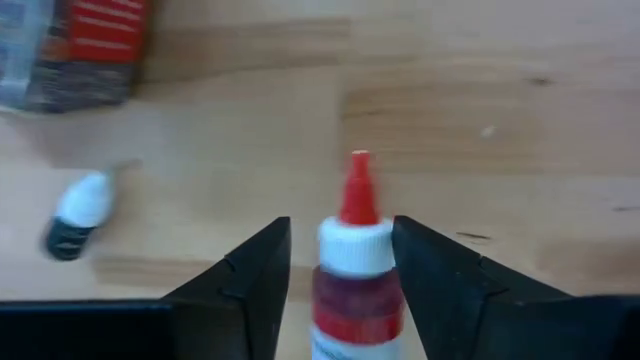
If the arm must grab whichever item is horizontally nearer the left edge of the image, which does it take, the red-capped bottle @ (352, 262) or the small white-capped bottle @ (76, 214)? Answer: the small white-capped bottle
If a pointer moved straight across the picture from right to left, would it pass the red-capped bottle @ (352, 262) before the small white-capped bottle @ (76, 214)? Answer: yes
